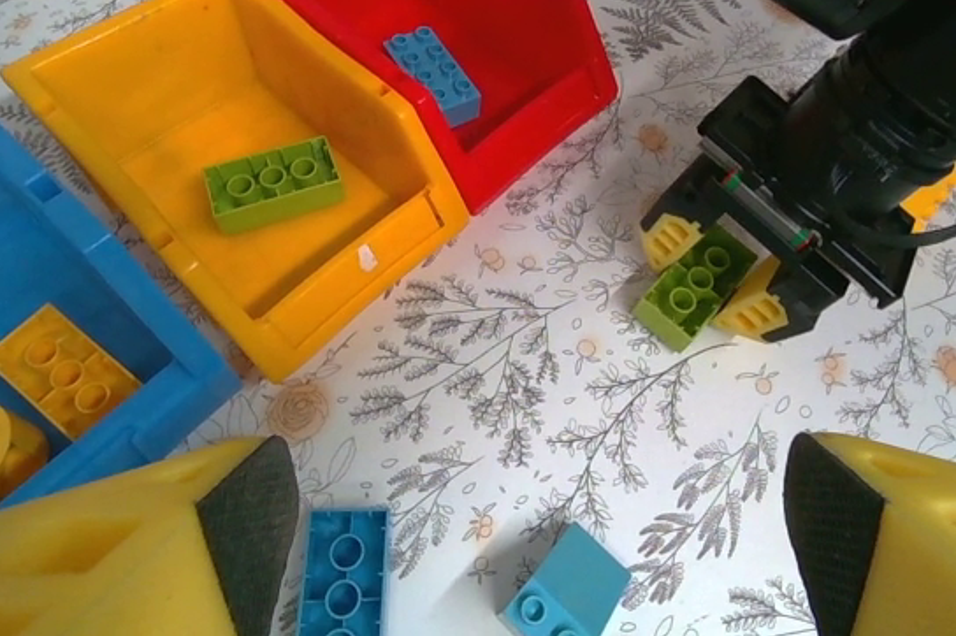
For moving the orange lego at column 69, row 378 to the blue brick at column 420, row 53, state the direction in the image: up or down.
up
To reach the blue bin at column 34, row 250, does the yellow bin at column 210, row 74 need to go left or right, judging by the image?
left
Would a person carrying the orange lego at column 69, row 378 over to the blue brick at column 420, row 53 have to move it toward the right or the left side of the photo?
right
